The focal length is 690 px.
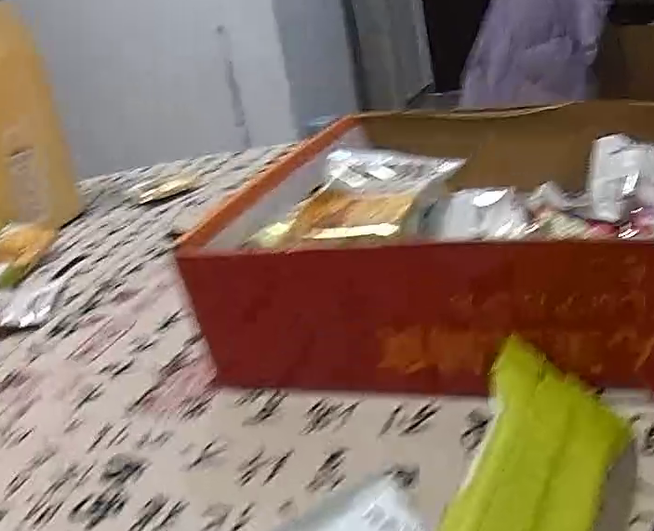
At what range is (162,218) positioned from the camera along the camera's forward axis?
61.0cm

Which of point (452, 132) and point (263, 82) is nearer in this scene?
point (452, 132)

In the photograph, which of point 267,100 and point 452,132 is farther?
point 267,100

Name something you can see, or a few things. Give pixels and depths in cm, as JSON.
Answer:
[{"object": "red box", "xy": [583, 323], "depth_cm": 22.9}]

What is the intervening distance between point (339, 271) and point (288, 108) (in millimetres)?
2701

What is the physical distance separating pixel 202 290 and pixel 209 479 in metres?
0.08

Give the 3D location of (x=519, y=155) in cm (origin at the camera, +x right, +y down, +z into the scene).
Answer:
(12.3, -7.4, 43.7)

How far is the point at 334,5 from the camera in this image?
3358 millimetres

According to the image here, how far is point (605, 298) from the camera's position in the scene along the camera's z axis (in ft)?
0.73

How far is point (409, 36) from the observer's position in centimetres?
447.4

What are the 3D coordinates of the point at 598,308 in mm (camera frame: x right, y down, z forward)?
(93, 13, 224)

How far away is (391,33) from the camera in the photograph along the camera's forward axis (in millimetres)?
4068

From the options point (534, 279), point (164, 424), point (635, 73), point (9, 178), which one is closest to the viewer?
point (534, 279)

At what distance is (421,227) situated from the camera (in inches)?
11.10

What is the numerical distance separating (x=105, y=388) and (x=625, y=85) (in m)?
1.04

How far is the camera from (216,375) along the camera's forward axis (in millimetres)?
313

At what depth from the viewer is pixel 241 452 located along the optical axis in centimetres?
26.8

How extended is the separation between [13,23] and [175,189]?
248 millimetres
